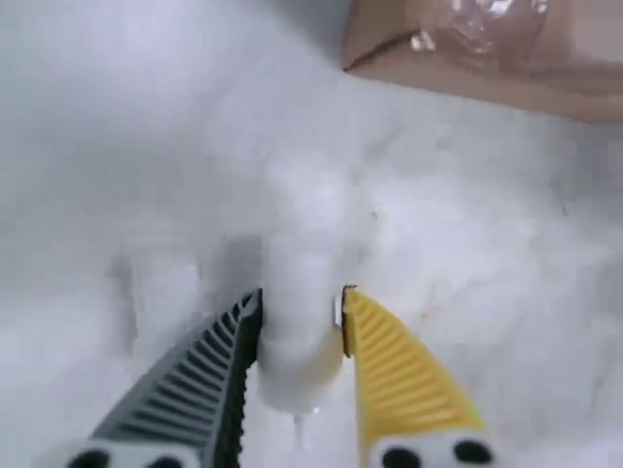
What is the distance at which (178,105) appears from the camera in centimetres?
12.7

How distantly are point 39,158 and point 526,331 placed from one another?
6.50 inches

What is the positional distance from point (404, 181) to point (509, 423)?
98 millimetres

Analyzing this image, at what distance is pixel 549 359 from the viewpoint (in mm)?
159

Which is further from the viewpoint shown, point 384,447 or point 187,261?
point 187,261

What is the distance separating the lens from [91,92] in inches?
4.85

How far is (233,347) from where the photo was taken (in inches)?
4.04

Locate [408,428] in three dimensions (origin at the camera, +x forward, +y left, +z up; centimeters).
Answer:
(8.1, -1.7, -3.5)

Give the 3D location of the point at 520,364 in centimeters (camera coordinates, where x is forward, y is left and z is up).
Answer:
(15.8, -7.4, -4.6)

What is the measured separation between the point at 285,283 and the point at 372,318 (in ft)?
0.079

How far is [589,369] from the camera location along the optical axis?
0.162 meters

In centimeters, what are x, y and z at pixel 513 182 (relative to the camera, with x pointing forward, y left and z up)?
(14.6, -6.6, 1.7)

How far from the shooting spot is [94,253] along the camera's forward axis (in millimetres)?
131

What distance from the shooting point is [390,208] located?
14.2cm

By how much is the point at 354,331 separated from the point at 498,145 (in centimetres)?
8.0

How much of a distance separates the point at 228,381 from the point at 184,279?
53mm

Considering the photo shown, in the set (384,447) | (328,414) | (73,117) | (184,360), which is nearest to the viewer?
(384,447)

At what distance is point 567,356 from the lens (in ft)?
0.524

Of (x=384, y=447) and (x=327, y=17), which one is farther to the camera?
(x=327, y=17)

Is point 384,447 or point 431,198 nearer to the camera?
point 384,447

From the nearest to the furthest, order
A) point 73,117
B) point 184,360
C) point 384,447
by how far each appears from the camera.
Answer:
point 384,447 < point 184,360 < point 73,117

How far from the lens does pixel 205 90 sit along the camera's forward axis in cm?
12.7

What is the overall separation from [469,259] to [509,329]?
3.0 centimetres
